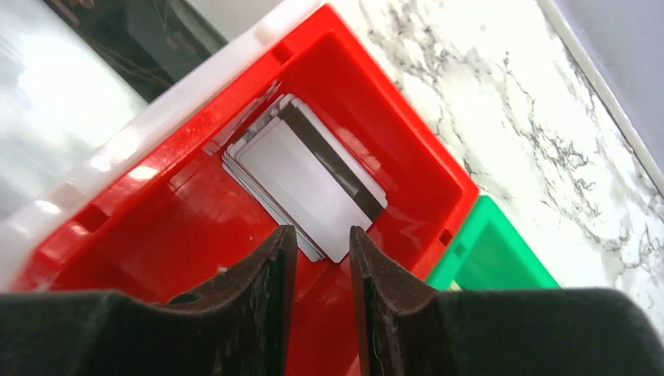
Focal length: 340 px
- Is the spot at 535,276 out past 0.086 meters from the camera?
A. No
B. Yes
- B
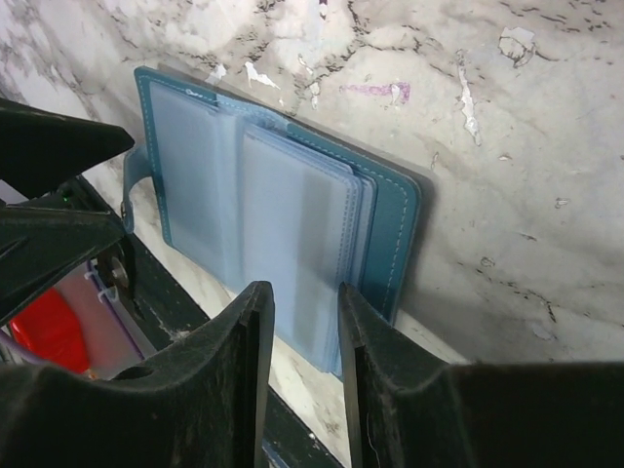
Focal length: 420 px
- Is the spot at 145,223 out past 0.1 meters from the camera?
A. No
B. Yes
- B
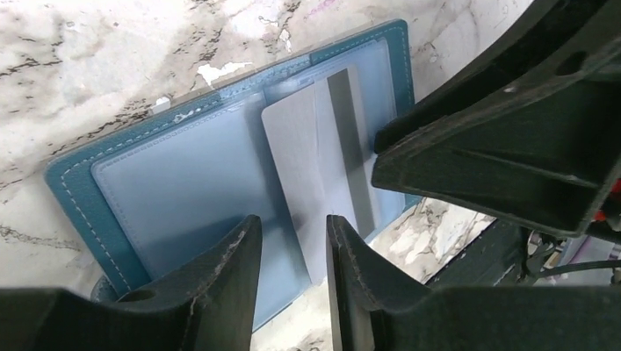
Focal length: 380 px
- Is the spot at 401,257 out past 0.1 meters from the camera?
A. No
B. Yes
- B
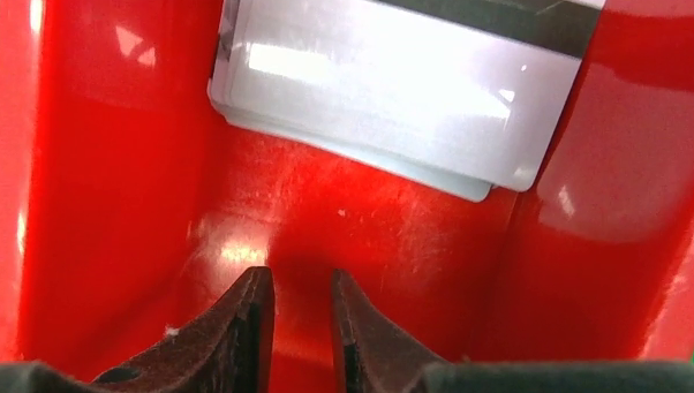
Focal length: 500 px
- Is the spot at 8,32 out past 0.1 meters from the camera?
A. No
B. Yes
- A
